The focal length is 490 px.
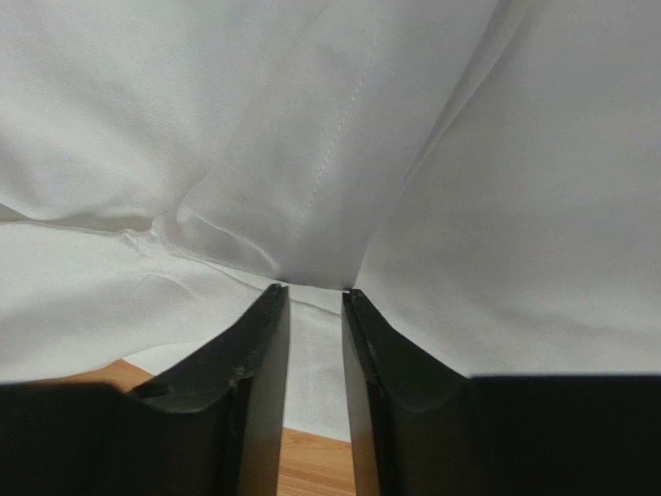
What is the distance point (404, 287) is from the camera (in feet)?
0.533

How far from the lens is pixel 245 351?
0.311 ft

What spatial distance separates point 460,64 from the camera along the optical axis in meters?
0.121

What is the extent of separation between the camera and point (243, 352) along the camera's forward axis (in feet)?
0.308

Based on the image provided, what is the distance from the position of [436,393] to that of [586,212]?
8.9cm

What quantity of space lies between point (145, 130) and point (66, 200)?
0.049 metres

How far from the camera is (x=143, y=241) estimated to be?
7.10 inches

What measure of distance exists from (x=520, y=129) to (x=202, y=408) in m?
0.108

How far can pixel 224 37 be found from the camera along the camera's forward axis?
13.5cm

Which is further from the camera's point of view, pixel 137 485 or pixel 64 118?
pixel 64 118

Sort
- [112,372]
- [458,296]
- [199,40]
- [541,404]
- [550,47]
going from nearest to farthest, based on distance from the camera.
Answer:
[541,404]
[550,47]
[199,40]
[458,296]
[112,372]

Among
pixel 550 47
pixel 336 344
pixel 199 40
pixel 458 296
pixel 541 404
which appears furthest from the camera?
pixel 336 344

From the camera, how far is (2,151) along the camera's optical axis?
179 mm

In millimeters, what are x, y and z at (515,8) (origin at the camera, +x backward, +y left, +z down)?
(-112, -42, -55)

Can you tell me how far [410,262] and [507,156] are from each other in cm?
4.4

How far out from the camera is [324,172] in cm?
14.3

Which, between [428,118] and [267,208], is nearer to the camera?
[428,118]

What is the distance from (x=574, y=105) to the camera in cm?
12.3

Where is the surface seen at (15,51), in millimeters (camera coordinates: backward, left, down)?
(-154, 102, -64)

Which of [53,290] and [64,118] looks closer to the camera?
[64,118]

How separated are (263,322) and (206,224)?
0.198ft

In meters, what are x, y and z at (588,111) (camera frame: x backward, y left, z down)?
(-0.123, -0.064, -0.034)

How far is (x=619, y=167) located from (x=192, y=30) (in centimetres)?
12.1
